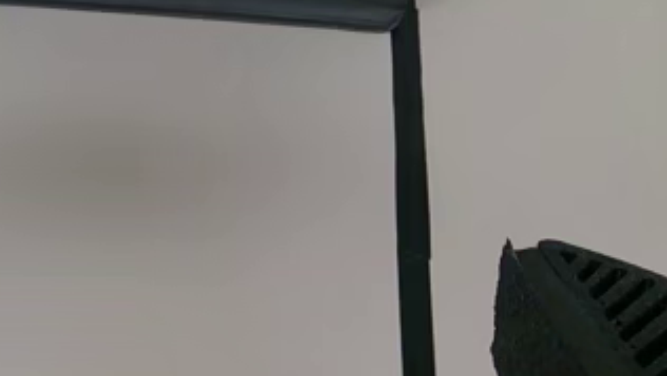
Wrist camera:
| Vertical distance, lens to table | 42.7 cm |
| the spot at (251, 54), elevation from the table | 0.0 cm |
